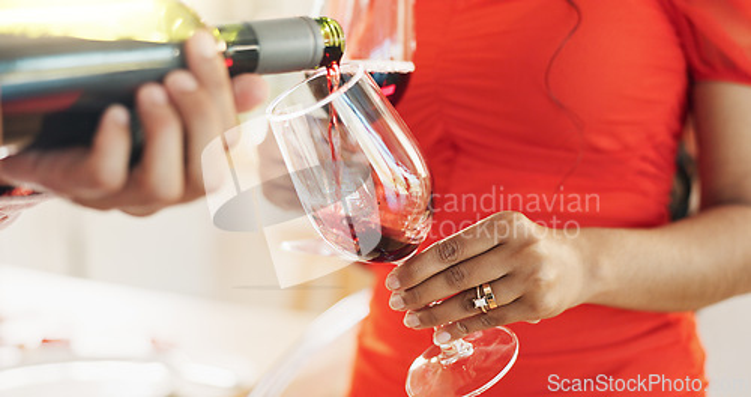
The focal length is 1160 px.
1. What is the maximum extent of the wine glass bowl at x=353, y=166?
roughly 11.0 cm
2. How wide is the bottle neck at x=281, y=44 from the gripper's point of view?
roughly 2.6 cm
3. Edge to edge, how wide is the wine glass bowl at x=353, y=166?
roughly 6.8 cm
